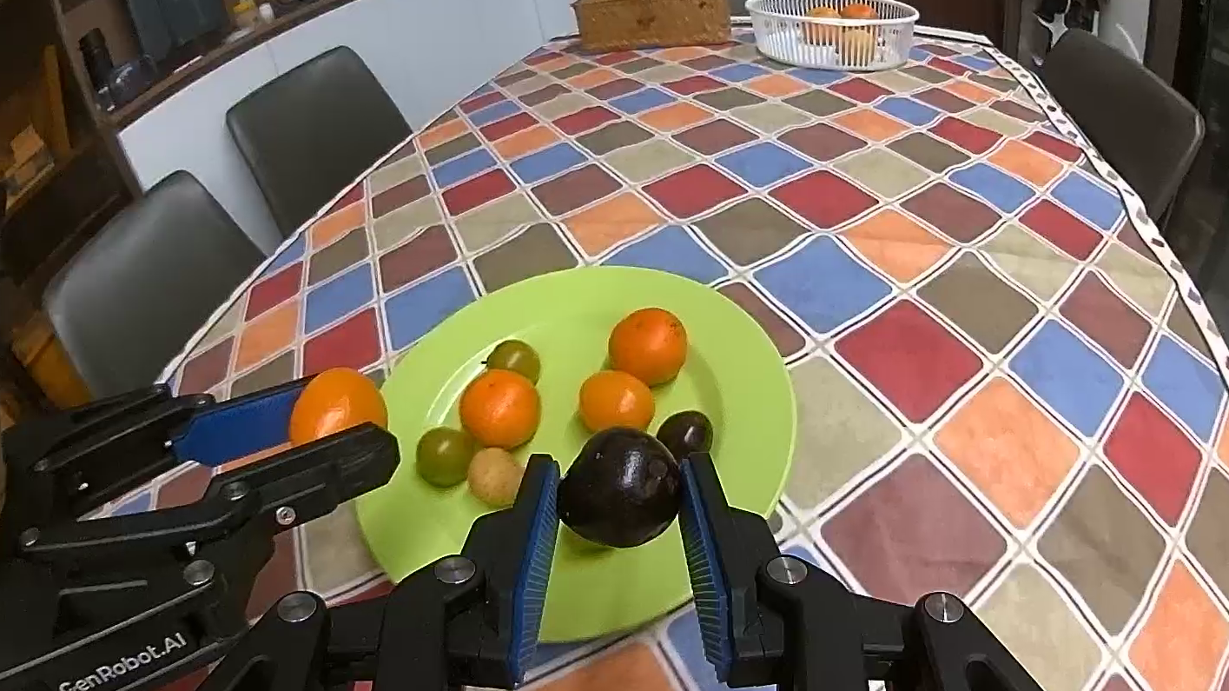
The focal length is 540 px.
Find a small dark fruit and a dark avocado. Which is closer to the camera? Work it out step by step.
Small dark fruit: at (685, 430), depth: about 22.3 cm
Dark avocado: at (622, 488), depth: about 11.2 cm
Comparison: 11.2 < 22.3
Closer to the camera: dark avocado
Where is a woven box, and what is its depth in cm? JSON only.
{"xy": [650, 17], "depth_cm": 76.6}
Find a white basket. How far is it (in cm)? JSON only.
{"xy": [829, 52], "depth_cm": 62.2}
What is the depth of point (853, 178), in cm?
40.2
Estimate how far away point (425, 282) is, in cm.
39.4
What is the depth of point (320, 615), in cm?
6.3
